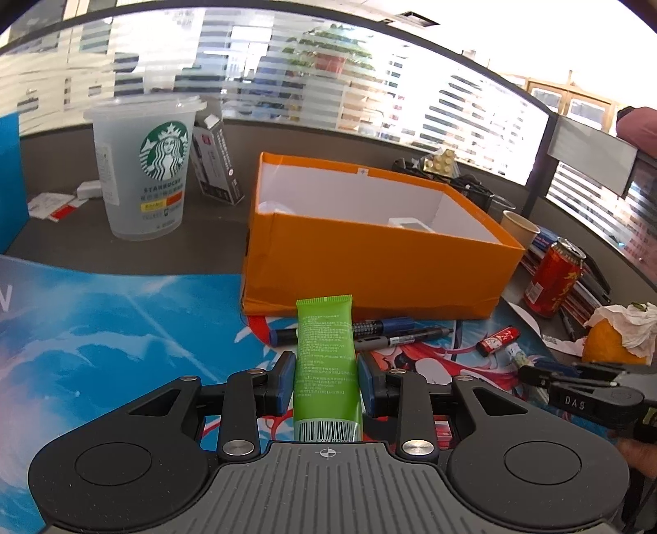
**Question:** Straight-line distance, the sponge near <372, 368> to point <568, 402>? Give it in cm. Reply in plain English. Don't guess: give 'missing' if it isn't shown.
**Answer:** missing

